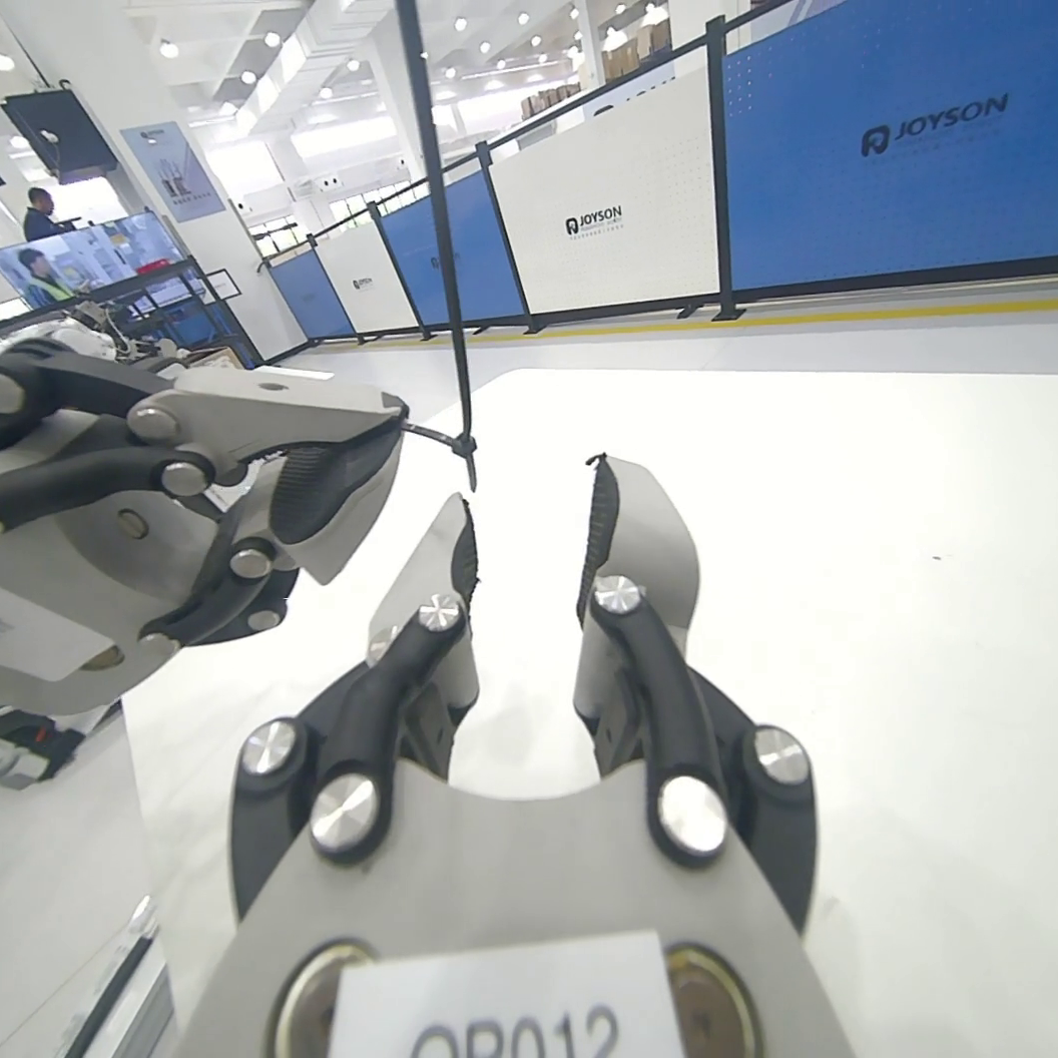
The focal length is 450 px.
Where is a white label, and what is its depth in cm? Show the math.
Pixel: (595, 997)
Edges: (338, 994), (669, 994)
Span in the image = 669 - 338 = 331 px
True span ≈ 3.2 cm
Distance from the camera = focal length · true span / span in the image = 450 · 3.2 / 331 = 4.4 cm
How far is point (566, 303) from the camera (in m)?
2.607
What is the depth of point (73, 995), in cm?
80.0
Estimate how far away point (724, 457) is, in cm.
35.9
